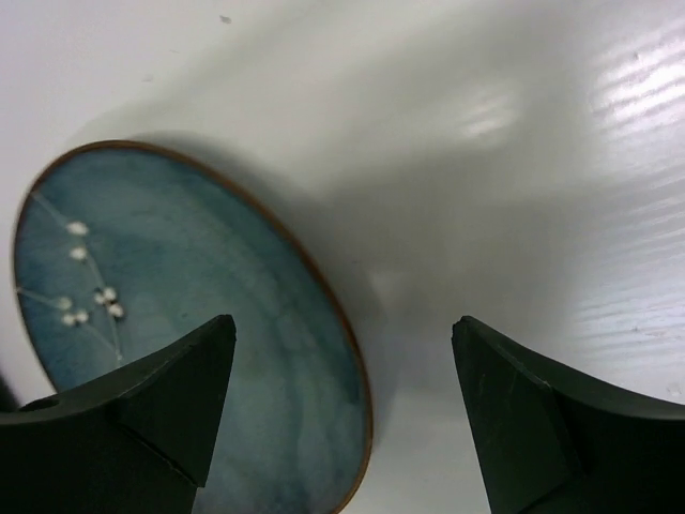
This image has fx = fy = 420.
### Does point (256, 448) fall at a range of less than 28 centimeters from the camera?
yes

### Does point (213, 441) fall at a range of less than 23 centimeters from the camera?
yes

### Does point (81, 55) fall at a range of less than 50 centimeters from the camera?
yes

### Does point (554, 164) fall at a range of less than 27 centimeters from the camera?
yes

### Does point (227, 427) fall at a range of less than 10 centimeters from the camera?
no

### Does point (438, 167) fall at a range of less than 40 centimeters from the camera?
yes

